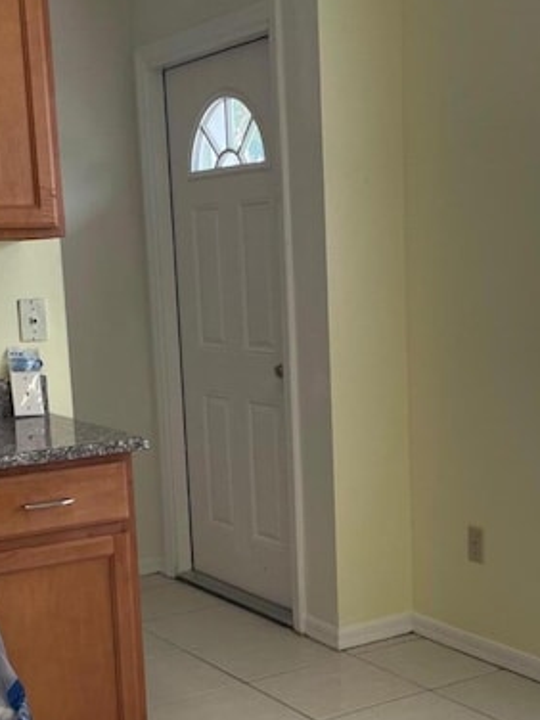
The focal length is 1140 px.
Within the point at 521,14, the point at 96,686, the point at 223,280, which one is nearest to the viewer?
the point at 96,686

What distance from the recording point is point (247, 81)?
395 centimetres

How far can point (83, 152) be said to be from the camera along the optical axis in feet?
14.5

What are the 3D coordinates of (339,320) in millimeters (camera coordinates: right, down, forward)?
(223, -121, 3632)

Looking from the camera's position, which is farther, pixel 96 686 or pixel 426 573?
pixel 426 573

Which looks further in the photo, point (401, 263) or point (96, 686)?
point (401, 263)

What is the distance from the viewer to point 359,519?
371 cm

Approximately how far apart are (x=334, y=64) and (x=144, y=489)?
6.26 feet

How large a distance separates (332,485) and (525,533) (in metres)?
0.65

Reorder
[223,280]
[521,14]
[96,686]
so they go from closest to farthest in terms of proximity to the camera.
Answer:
[96,686], [521,14], [223,280]

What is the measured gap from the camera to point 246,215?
13.3 ft

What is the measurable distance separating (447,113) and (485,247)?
1.45 ft

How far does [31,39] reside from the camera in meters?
2.76

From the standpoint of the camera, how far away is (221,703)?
326 cm

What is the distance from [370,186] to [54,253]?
1.10 m

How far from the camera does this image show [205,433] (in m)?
4.43

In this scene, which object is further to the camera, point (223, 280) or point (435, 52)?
point (223, 280)

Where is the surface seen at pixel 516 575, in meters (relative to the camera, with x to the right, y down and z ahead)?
(0.75, 0.66, 3.41)

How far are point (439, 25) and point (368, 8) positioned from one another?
24cm

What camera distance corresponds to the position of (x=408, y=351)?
3.78m

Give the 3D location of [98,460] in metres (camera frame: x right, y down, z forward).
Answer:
(-0.39, 0.23, 2.60)

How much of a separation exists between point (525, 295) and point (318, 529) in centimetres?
105

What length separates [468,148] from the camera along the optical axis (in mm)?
3459
